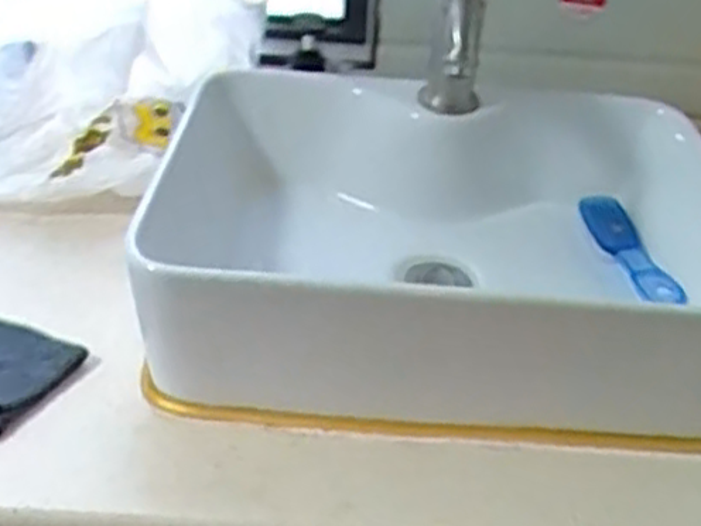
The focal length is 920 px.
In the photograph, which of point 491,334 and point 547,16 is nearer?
point 491,334

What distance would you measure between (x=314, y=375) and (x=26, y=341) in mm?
223

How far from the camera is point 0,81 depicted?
907 mm

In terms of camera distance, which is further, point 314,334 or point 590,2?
point 590,2

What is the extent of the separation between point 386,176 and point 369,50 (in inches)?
8.38

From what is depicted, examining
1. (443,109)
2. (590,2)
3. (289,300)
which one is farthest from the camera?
(590,2)

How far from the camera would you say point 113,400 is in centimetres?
68.9

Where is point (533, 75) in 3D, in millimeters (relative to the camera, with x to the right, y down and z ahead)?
(229, -234, 1152)

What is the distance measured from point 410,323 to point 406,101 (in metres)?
0.32

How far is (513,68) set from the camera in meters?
1.13

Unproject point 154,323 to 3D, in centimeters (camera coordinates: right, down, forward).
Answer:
(-14.1, 4.3, 67.0)

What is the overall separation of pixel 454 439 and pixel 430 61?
0.38m

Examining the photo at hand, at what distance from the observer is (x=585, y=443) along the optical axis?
2.243ft

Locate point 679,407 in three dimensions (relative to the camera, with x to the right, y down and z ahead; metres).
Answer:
(0.243, 0.107, 0.680)

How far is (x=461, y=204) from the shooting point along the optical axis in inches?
36.69

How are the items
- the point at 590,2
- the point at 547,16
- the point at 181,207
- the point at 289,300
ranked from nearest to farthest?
1. the point at 289,300
2. the point at 181,207
3. the point at 590,2
4. the point at 547,16

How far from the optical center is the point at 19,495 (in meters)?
0.60

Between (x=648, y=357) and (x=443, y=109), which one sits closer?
(x=648, y=357)

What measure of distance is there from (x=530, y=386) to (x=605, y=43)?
0.66 metres

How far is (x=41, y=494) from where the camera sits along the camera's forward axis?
0.60 metres

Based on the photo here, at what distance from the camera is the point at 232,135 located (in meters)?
0.78

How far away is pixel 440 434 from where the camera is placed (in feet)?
2.22

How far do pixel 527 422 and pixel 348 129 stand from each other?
1.084 ft
